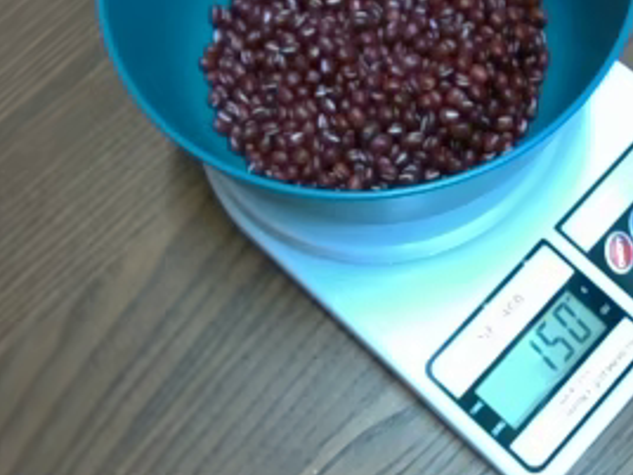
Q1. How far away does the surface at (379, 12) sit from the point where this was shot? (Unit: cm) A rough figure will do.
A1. 29 centimetres.

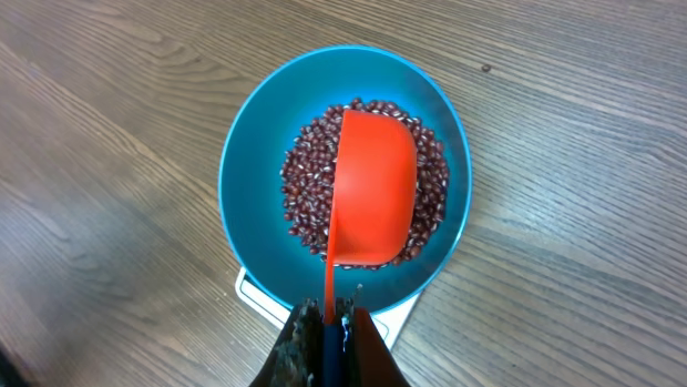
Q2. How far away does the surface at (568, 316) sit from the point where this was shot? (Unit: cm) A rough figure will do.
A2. 26 centimetres.

